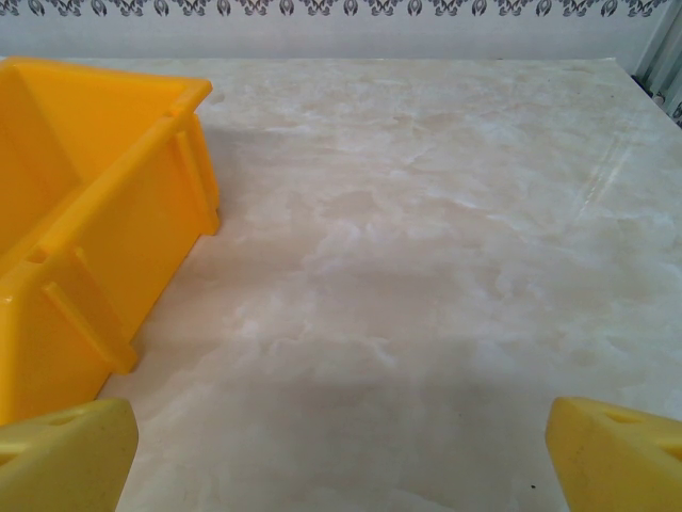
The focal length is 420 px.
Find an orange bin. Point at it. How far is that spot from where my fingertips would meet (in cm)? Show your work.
Where the fingertips would meet: pixel (344, 419), depth: about 9.3 cm
Orange bin: pixel (85, 213), depth: about 14.6 cm
Ahead = object depth - fingertip depth = 14.6 - 9.3 = 5.3 cm
Right of the fingertips: about -9.0 cm
Down from the fingertips: about -5.2 cm
Total distance = sqrt(ahead^2 + right^2 + down^2) = sqrt(5.3^2 + (-9.0)^2 + (-5.2)^2) = 11.7 cm
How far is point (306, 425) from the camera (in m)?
0.173
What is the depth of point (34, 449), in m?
0.068
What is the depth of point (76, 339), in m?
0.154
